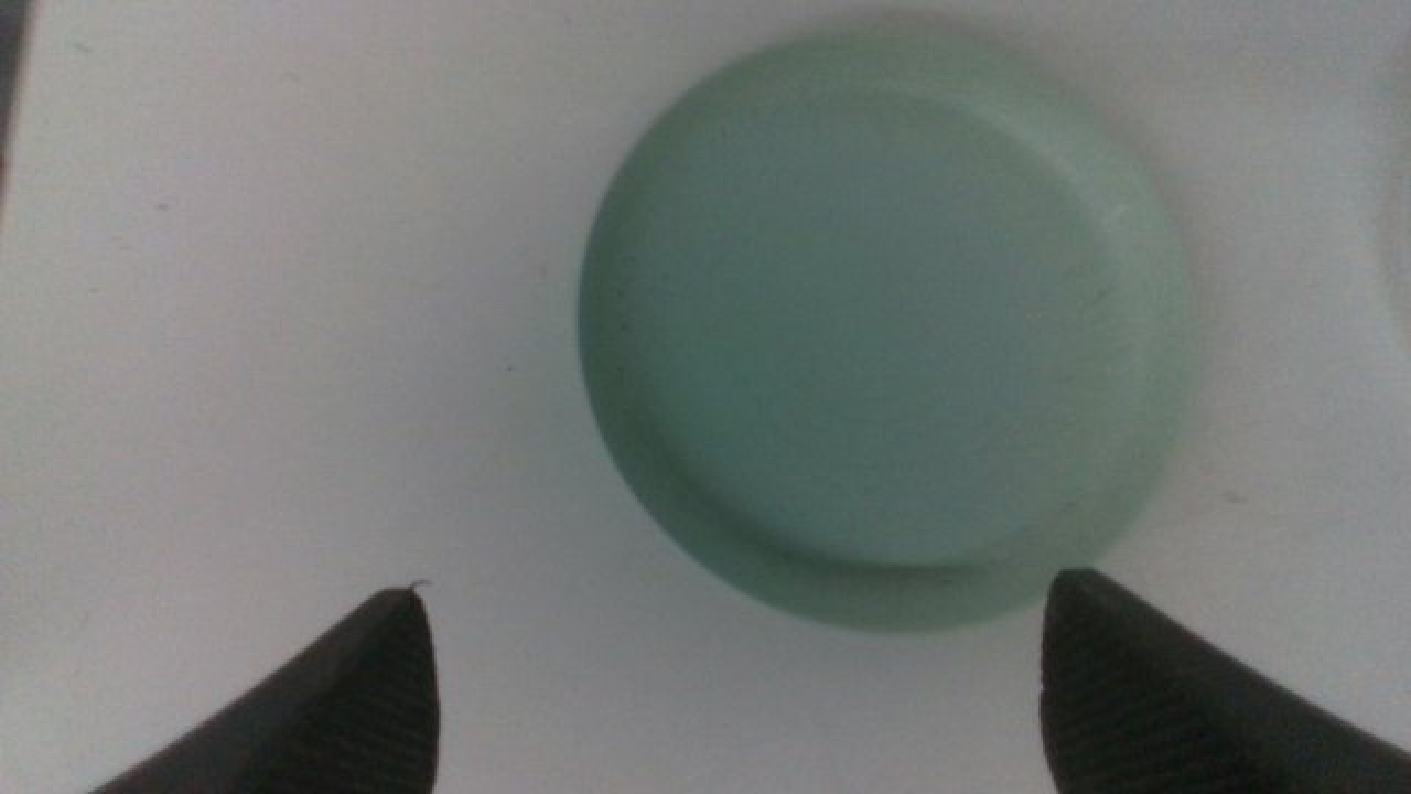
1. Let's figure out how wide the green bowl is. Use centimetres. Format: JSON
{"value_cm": 19.8}
